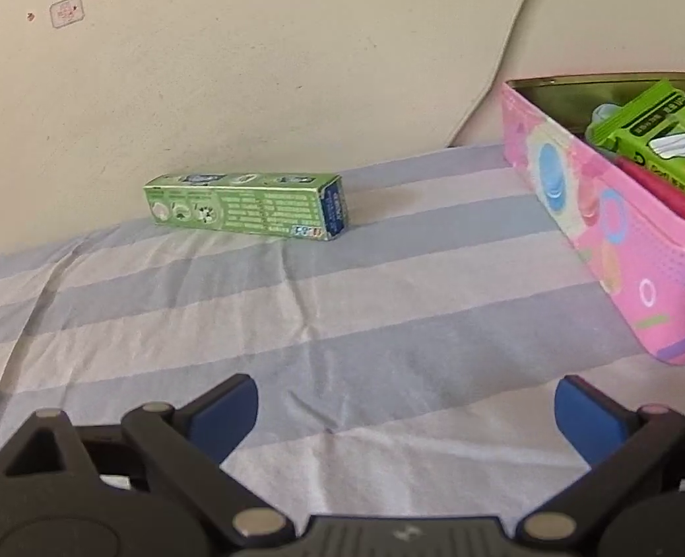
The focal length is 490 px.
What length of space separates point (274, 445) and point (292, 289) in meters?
0.114

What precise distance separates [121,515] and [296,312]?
216 millimetres

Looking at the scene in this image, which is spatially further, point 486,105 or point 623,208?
point 486,105

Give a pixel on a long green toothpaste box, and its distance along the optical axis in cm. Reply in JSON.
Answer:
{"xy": [249, 214], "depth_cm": 36.6}

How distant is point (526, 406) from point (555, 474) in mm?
36

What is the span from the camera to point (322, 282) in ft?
0.976

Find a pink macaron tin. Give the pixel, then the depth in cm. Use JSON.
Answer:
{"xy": [648, 263], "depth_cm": 18.7}

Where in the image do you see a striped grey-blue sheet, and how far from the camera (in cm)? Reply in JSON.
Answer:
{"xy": [351, 316], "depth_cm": 26.5}

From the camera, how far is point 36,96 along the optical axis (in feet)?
1.241

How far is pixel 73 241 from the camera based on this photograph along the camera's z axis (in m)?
0.442

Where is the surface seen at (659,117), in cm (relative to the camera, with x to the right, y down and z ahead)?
(19.7, -10.1, 25.1)

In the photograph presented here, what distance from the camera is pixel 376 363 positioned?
0.233m

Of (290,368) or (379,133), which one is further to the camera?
(379,133)

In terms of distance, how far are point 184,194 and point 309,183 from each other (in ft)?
0.415

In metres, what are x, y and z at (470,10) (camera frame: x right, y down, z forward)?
(0.112, -0.246, 0.392)

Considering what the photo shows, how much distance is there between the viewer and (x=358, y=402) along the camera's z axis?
214mm

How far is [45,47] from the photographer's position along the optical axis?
1.168ft

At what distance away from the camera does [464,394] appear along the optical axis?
206 millimetres

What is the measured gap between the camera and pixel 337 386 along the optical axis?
0.225m

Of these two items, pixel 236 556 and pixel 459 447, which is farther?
pixel 459 447
